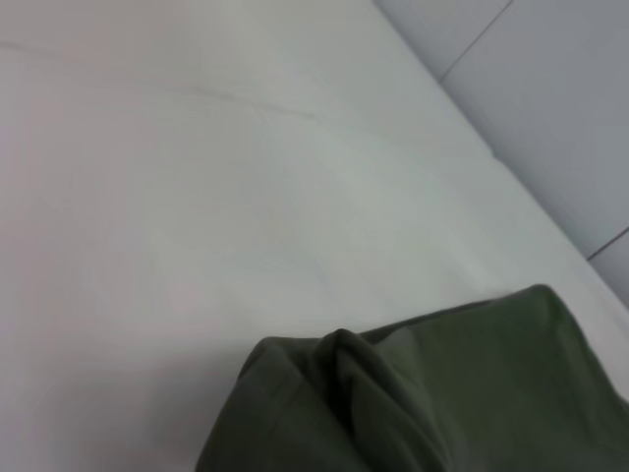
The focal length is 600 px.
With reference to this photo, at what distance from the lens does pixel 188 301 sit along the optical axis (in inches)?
12.80

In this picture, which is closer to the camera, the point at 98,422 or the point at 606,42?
the point at 98,422

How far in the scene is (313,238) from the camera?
44.9cm

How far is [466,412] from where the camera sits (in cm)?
41.6

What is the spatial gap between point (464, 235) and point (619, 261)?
0.396 m

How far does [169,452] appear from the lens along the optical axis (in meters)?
0.259

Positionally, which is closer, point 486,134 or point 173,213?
point 173,213

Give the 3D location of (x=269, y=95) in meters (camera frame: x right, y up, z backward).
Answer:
(-0.037, 0.138, -0.572)

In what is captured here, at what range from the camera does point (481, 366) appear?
0.470m

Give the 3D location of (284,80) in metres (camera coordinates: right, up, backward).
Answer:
(-0.024, 0.166, -0.622)

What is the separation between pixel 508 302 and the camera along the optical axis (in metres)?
0.566

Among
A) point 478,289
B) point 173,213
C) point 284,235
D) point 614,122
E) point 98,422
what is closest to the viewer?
point 98,422

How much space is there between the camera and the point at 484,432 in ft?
1.356

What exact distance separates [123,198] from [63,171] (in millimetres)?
35

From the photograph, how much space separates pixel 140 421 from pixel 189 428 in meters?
0.024

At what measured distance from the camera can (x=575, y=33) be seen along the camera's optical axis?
934mm

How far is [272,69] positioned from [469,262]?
28.1 centimetres
